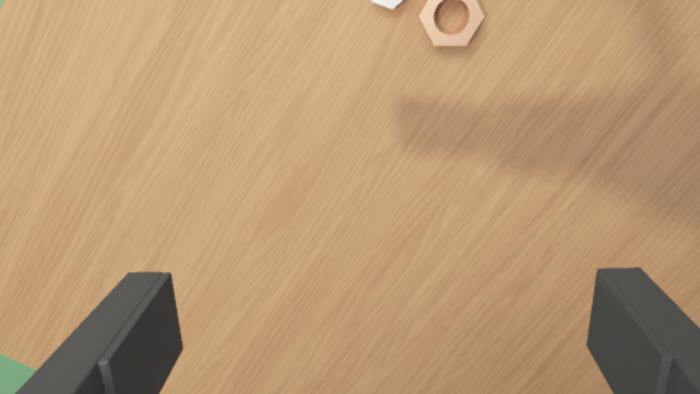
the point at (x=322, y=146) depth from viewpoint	427 millimeters
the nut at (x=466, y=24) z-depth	374 millimeters
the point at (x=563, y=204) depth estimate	442 millimeters
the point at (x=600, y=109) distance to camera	412 millimeters
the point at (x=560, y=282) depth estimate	470 millimeters
